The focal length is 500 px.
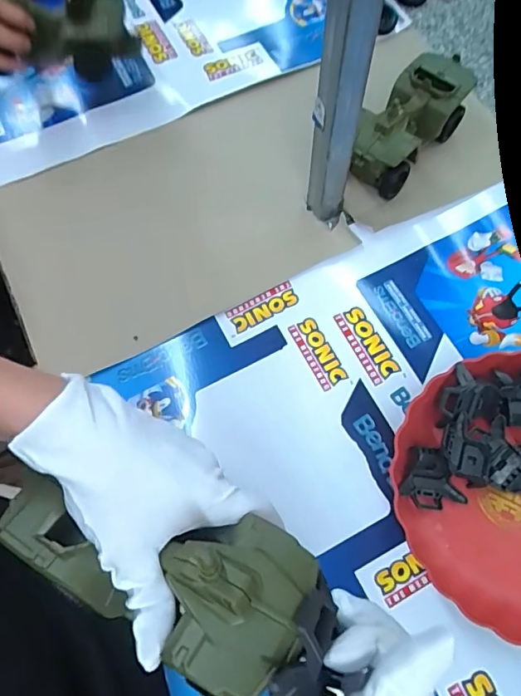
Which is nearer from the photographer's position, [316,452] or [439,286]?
[316,452]

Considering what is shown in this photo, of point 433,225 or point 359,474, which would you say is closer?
point 359,474

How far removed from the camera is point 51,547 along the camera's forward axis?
0.267 metres

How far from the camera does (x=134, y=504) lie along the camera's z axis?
25.1cm

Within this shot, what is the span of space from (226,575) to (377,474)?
0.280 metres

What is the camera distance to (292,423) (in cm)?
51.6

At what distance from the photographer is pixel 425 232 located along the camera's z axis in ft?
1.900

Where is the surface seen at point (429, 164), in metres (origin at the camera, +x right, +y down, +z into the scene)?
(0.209, -0.227, 0.625)

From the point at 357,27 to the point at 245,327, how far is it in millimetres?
291

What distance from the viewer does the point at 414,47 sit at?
69.2 cm

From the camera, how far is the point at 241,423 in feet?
1.691

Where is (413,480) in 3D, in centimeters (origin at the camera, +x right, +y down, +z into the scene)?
(14.1, 12.2, 46.5)

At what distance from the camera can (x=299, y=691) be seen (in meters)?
0.222

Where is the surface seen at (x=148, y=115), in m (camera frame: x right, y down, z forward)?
(-0.153, -0.315, 0.685)

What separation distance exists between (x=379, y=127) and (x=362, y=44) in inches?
6.41

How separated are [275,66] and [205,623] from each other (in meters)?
0.663

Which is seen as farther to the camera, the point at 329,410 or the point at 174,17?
the point at 174,17

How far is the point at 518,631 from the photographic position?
402mm

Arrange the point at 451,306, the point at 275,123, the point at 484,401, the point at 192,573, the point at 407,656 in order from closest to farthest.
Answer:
the point at 407,656 → the point at 192,573 → the point at 484,401 → the point at 451,306 → the point at 275,123

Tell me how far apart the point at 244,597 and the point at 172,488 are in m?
0.063

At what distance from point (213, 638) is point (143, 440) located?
0.099 meters

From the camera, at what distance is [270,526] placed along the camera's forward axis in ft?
0.892

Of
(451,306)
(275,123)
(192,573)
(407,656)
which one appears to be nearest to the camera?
(407,656)
